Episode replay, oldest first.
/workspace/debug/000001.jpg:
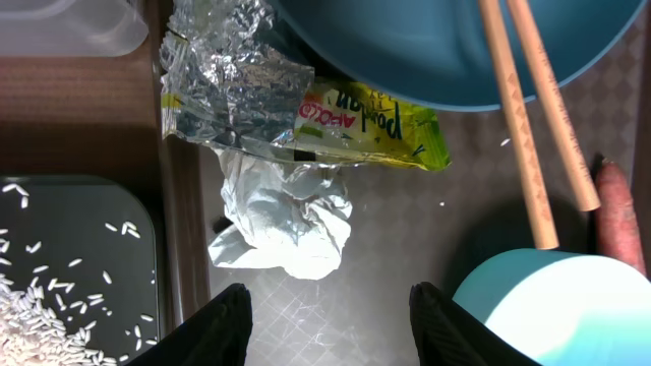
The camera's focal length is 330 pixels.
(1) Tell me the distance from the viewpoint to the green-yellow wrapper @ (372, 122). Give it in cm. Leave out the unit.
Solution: 15.7
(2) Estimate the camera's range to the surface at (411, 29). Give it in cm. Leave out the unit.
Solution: 17.7
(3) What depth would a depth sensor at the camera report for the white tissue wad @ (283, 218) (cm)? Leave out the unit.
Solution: 14.3
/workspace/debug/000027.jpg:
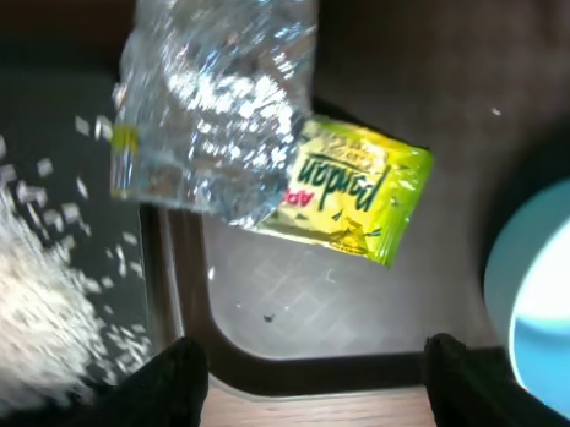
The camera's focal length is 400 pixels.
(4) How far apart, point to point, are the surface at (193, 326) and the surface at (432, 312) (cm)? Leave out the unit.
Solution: 12.0
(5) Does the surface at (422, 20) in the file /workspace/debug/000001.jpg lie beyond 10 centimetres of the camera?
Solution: yes
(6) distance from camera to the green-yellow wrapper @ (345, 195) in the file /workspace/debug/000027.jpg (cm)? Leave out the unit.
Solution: 17.7
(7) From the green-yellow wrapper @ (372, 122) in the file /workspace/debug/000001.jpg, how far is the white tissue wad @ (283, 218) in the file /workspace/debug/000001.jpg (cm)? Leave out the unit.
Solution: 6.1
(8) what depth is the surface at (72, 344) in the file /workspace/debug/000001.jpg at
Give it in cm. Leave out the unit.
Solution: 16.9
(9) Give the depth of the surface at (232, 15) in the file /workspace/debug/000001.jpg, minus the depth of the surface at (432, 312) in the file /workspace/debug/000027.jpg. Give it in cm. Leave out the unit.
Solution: -5.1
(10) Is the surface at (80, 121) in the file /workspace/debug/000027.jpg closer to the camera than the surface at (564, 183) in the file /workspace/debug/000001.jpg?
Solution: yes
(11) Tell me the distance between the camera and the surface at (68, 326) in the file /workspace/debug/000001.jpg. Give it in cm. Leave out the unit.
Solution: 16.8
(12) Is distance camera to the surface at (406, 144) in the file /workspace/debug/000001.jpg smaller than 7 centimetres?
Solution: no
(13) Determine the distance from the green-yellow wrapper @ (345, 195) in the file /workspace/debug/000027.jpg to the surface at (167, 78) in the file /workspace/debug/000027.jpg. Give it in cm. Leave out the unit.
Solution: 8.7
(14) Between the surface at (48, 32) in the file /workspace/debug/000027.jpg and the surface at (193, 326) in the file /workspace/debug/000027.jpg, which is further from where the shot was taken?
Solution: surface at (193, 326) in the file /workspace/debug/000027.jpg
